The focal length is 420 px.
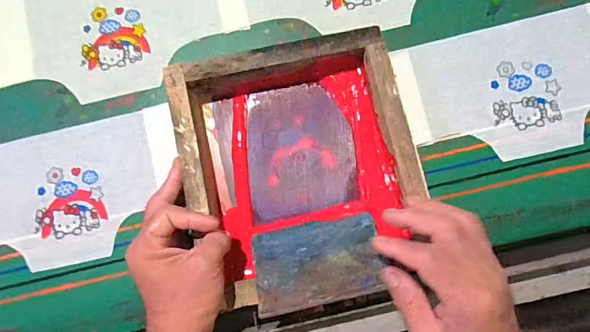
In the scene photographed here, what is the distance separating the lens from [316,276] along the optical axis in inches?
15.23

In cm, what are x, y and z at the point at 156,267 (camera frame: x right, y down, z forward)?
(-12.3, 9.0, 37.4)

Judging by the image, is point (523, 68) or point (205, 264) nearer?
point (205, 264)

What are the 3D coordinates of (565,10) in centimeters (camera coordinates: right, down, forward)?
(31.3, -18.0, 48.5)

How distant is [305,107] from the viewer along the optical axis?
0.478 meters

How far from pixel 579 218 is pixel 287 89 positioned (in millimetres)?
347

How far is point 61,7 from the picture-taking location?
1.661 ft

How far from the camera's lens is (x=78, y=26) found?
1.646 feet

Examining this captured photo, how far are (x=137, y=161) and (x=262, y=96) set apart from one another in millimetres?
160

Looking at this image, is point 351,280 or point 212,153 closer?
point 351,280

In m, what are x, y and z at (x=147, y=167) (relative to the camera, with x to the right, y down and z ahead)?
(-0.167, 0.002, 0.474)

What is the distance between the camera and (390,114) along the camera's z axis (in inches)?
16.67

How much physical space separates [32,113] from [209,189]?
228mm

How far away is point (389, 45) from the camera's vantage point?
48.3 centimetres

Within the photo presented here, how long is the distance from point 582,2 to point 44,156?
25.38 inches

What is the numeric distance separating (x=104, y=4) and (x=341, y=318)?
1.481 ft

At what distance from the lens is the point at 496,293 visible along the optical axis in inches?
12.24

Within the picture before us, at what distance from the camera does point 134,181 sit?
0.472 meters

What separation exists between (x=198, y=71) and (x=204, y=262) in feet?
0.647

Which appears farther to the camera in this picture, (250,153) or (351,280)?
(250,153)

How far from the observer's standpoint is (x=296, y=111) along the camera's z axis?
478 mm
